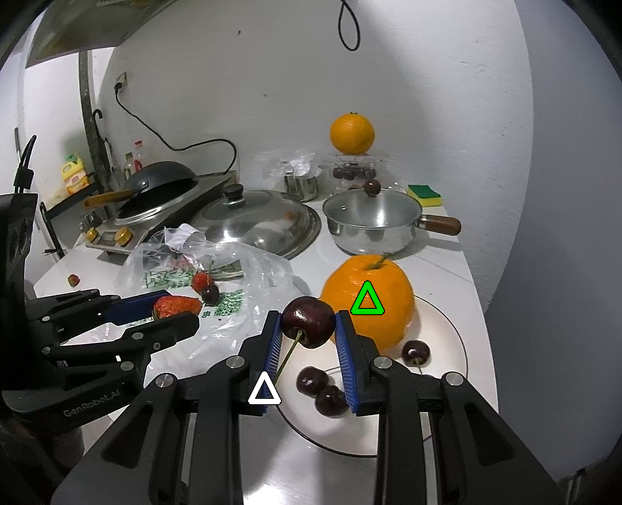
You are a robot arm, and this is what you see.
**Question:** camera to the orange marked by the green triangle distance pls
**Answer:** About 181 millimetres.

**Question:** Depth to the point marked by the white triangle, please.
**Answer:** 70 millimetres from the camera.

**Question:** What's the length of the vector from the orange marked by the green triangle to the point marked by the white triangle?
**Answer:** They're about 127 millimetres apart.

